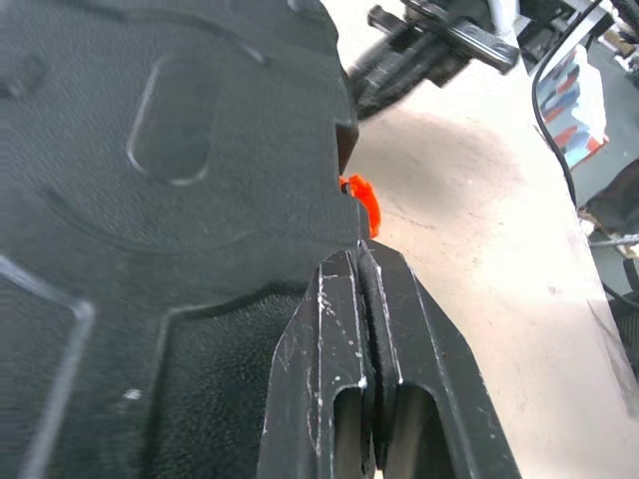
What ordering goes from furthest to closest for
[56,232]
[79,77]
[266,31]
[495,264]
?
[495,264] > [266,31] > [79,77] > [56,232]

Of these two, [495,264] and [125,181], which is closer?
[125,181]

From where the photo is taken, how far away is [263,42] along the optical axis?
0.469 feet

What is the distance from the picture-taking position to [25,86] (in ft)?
0.348

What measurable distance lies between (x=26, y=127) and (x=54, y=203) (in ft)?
0.085

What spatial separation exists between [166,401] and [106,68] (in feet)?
0.320

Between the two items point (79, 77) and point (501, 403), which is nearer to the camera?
point (79, 77)

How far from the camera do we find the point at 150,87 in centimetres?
11.7

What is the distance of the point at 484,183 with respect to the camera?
0.286 meters

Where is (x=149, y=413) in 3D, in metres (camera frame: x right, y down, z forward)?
(-0.034, 0.034, 0.077)

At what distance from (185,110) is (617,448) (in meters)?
0.253

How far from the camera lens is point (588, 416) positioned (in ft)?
0.658

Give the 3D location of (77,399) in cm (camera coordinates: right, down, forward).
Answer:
(-4.7, 3.1, 7.4)

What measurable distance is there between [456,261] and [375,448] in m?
0.180

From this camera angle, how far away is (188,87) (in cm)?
12.2

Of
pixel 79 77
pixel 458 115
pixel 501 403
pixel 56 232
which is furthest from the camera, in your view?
pixel 458 115

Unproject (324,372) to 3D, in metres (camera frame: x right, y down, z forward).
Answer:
(0.001, 0.019, 0.057)

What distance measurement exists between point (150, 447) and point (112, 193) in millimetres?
60

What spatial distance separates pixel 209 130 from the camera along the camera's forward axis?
117 millimetres

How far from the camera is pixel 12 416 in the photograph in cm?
7.1

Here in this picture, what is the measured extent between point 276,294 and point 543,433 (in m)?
0.165

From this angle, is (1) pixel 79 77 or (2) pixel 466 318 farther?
(2) pixel 466 318

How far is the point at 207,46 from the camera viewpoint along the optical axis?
132 millimetres
